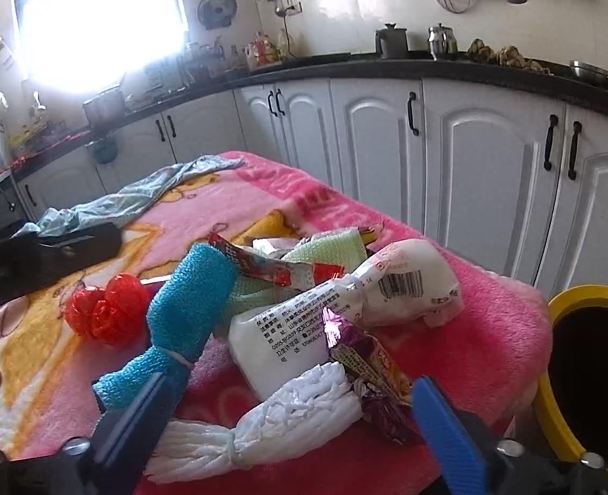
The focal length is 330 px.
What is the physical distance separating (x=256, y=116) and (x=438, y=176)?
1.079m

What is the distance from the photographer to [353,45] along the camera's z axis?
154.3cm

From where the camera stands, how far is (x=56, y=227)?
52.1 centimetres

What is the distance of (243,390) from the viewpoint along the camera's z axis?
0.215 meters

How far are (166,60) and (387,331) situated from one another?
2297 millimetres

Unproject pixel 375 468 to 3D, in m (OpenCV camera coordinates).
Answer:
(0.043, 0.124, 0.154)

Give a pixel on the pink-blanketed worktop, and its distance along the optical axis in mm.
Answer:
(484,309), 243 mm

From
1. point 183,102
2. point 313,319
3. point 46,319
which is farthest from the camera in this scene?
point 183,102

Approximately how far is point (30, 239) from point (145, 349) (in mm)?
212

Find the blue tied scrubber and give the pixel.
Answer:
(184, 315)

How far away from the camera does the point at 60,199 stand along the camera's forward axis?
1331 millimetres

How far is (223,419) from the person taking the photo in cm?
19.6

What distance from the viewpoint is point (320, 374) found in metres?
0.147

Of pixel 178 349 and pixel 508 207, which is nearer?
pixel 178 349

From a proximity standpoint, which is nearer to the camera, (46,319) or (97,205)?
(46,319)

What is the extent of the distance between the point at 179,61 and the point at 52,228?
1.875 m

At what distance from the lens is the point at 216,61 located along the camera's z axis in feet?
6.430

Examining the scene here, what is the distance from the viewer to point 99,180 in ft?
4.679

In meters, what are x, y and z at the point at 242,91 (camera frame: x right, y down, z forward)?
(-0.320, -0.848, 1.610)
